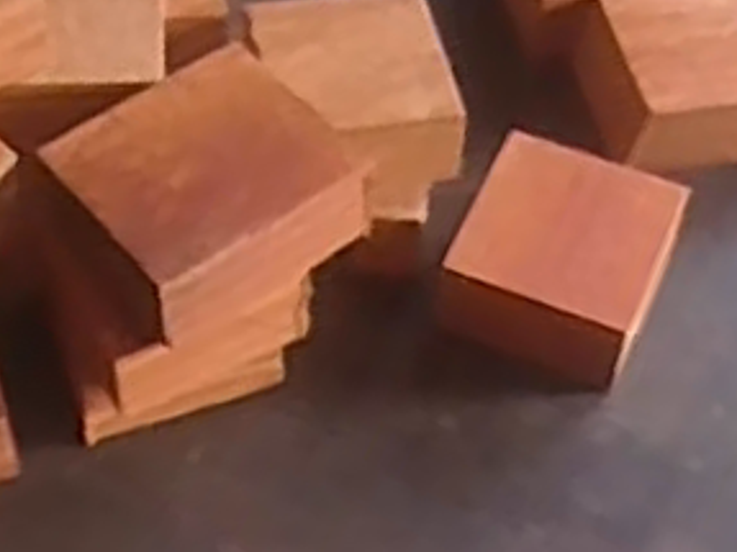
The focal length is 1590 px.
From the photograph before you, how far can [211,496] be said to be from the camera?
431 millimetres

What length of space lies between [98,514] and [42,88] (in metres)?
0.114

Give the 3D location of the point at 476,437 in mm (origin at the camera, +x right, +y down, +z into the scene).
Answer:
(30, 45, 446)

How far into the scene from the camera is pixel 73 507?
42.7cm

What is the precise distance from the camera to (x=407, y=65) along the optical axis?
45.3 centimetres

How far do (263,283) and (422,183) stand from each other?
0.076m

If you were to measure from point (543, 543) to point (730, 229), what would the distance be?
0.126 metres

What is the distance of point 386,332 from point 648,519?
0.305 feet

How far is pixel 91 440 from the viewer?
0.435 m

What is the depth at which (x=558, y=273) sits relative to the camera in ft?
1.462

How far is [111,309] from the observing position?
40.1 cm

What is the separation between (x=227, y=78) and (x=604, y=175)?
123 mm

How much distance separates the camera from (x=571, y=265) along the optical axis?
44.7 cm

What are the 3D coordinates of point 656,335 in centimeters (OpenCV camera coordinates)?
(8.3, 1.7, 46.5)

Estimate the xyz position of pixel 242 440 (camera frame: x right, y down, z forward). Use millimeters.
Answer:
(-35, 45, 442)

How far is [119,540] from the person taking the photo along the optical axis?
1.384ft

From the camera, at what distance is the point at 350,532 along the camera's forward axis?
425 millimetres

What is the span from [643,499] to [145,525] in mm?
134
